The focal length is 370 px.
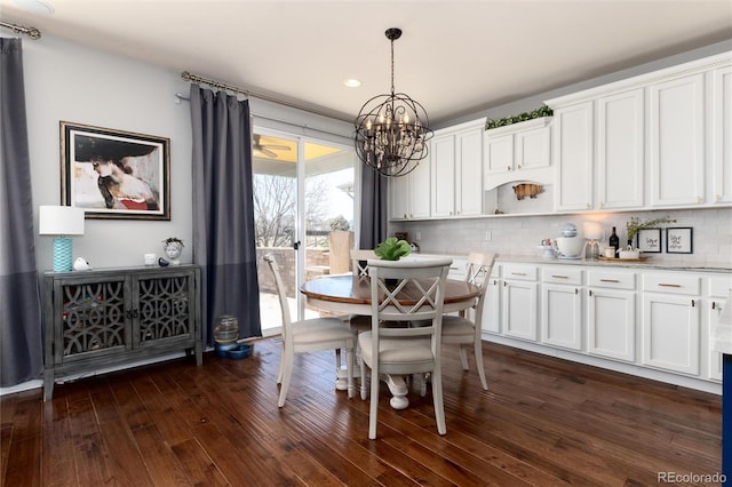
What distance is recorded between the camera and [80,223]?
110 inches

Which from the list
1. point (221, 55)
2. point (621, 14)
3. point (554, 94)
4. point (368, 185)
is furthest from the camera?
point (368, 185)

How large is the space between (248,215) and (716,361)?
4.16m

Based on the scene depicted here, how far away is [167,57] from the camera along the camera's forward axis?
130 inches

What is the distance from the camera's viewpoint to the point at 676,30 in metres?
2.87

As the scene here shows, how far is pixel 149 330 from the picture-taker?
10.2 ft

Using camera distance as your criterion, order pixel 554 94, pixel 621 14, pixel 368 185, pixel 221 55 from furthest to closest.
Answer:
pixel 368 185
pixel 554 94
pixel 221 55
pixel 621 14

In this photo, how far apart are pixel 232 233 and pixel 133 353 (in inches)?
54.9

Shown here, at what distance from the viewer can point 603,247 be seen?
3.67m

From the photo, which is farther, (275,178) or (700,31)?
(275,178)

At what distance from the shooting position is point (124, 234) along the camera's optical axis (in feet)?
10.9

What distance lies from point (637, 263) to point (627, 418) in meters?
1.34

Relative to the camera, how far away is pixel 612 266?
3.17m

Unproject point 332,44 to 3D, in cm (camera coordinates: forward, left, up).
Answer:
(304, 28, 163)

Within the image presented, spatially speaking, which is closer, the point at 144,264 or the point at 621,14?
the point at 621,14

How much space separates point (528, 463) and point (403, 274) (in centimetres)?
114

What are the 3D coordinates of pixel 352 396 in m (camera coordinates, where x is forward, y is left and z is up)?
(2.66, 0.09, -1.09)

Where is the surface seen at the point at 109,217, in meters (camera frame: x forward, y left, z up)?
(3.22, 2.22, 0.22)

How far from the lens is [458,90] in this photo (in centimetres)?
407

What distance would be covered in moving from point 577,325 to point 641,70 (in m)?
2.45

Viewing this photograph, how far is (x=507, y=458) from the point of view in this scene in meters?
1.93

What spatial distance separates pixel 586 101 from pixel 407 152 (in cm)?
178

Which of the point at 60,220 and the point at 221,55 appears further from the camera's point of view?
the point at 221,55
